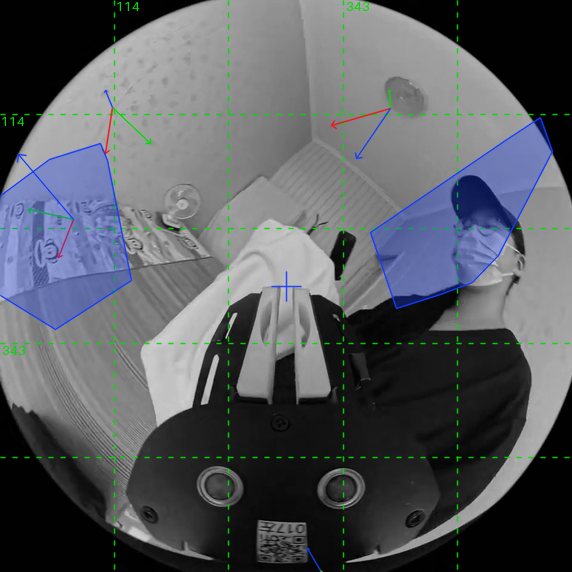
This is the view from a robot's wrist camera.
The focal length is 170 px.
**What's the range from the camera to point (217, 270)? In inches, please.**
43.1 inches

